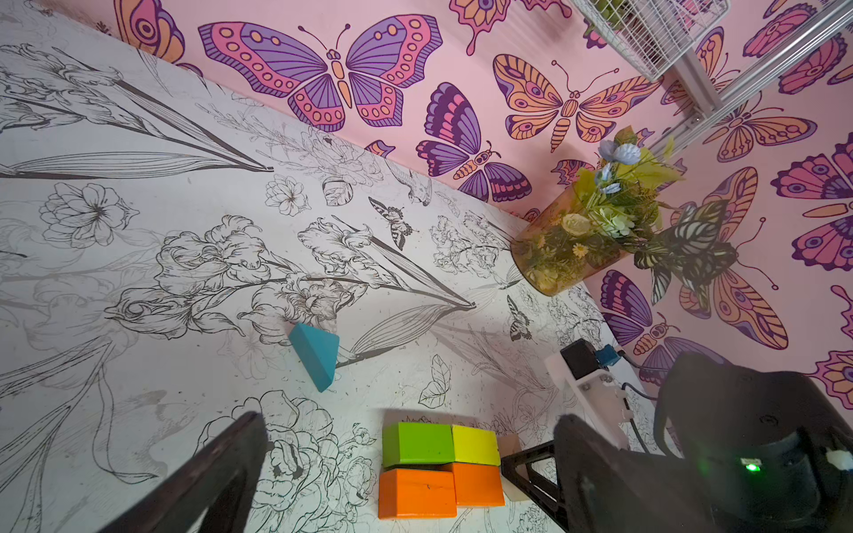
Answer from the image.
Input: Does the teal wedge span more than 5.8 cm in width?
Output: no
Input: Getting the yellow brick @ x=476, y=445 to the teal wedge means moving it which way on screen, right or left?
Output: left
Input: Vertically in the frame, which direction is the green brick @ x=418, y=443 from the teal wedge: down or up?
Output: down
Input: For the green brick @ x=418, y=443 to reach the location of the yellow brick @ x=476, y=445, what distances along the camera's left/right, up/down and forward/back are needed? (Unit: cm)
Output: right 5.8 cm / down 2.0 cm / forward 3.2 cm
